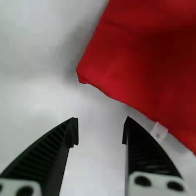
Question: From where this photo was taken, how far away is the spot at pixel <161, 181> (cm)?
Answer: 7.6cm.

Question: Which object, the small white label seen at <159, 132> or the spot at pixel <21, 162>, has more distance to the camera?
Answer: The small white label seen at <159, 132>.

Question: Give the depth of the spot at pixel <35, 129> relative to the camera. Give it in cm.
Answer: 18.6cm.

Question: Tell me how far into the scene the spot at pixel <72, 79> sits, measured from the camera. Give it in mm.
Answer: 165mm.

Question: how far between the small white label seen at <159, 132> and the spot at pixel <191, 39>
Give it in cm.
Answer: 8.7cm.

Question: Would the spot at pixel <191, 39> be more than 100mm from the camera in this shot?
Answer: Yes.

